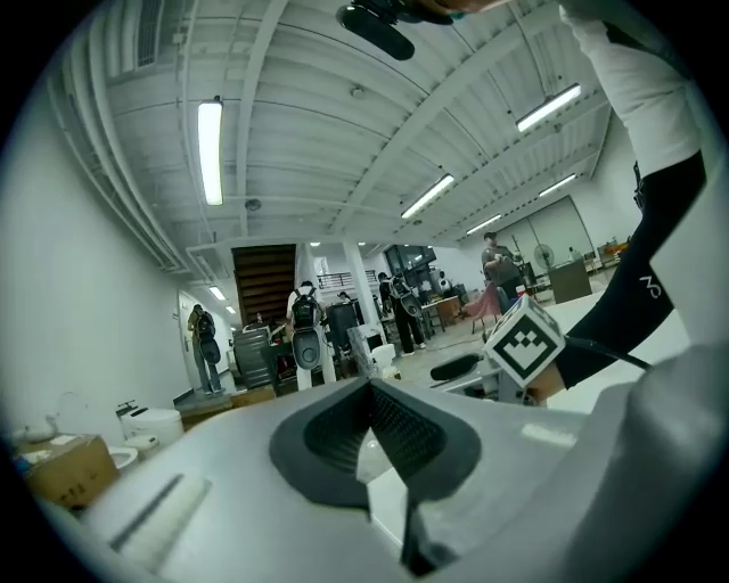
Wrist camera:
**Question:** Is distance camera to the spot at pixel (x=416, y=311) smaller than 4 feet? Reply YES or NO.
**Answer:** NO

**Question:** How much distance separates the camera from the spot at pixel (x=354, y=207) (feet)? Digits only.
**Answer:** 8.6

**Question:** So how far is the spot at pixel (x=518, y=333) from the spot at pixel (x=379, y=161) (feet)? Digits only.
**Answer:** 8.2

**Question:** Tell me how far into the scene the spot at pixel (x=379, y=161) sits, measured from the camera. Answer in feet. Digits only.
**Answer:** 6.3

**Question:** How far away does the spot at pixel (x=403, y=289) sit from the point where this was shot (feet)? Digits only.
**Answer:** 9.5

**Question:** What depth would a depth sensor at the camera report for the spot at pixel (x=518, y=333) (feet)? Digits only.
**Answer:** 0.4

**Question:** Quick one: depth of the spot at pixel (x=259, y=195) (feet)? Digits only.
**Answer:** 6.3

